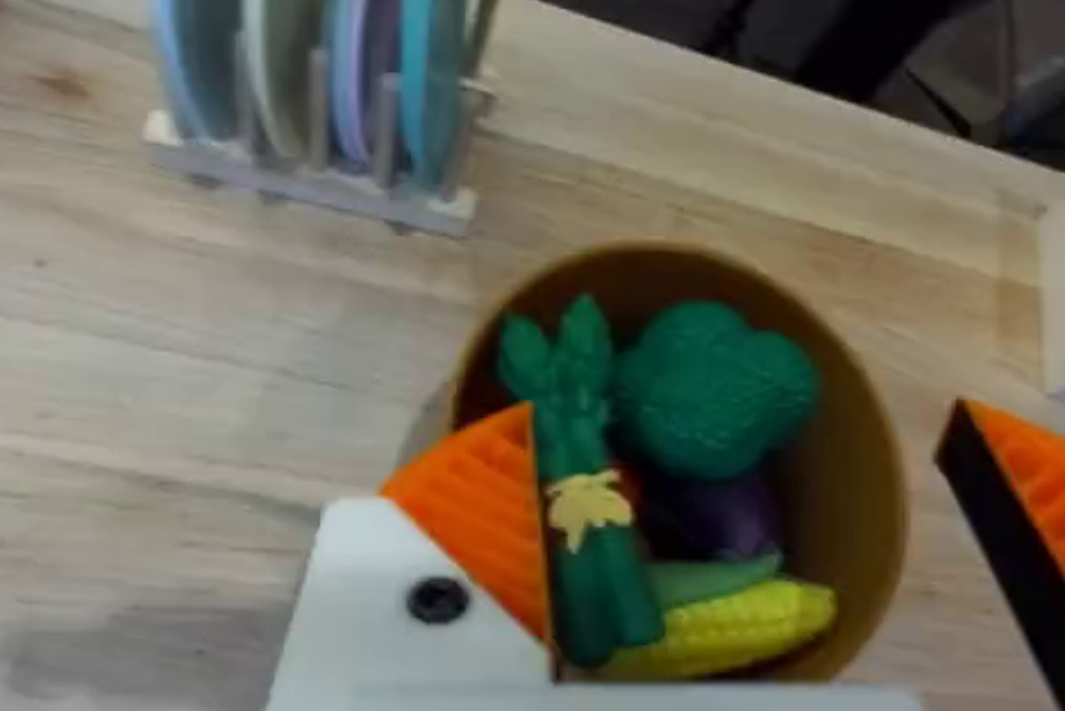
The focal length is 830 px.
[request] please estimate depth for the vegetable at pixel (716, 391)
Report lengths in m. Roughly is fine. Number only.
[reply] 0.23
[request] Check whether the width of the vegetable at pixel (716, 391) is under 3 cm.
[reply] no
